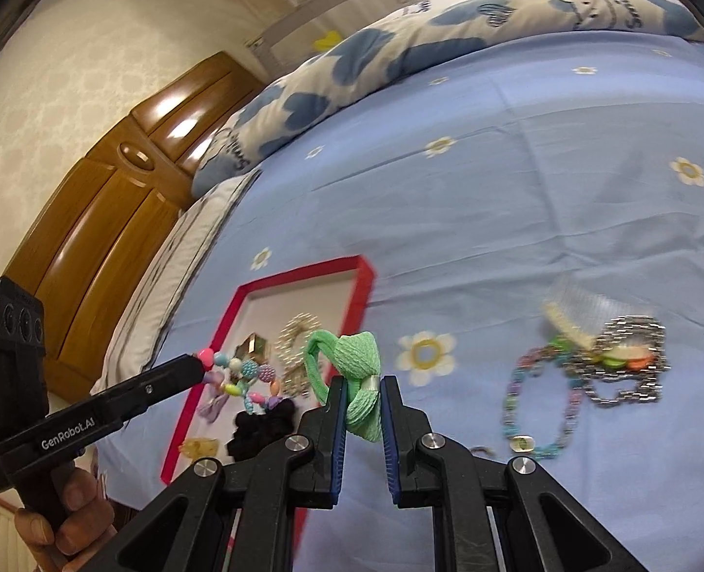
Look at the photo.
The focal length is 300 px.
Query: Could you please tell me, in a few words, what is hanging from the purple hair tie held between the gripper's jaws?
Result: The held hair tie is green, not purple.
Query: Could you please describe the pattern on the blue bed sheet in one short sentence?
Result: The blue sheet has a pattern of scattered white flowers with yellow centres.
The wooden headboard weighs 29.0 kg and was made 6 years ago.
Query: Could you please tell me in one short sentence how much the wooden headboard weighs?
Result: The wooden headboard weighs 29.0 kg.
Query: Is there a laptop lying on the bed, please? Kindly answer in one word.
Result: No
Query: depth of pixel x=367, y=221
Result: Around 36.0 centimetres.
